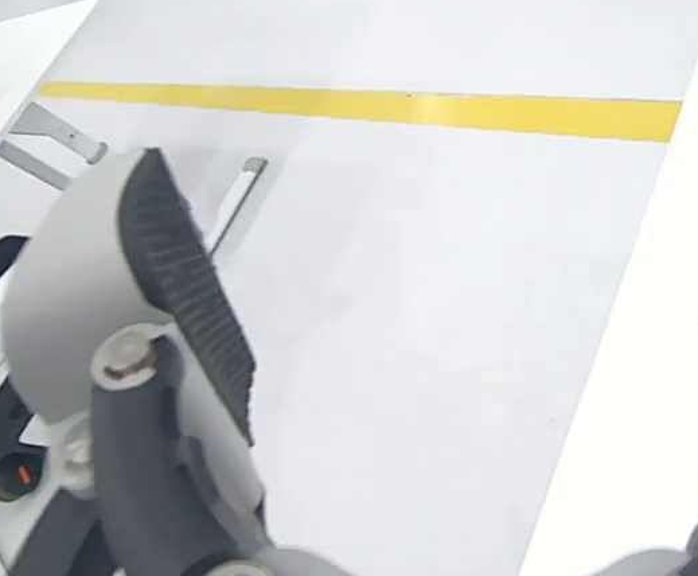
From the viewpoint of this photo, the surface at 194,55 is 251 centimeters away.
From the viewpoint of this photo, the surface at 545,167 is 128 centimeters away.
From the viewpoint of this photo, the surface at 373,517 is 123 centimeters away.
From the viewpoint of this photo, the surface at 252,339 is 163 centimeters away.
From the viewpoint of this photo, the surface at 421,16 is 176 centimeters away.
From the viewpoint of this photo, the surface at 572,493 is 40 centimeters away.
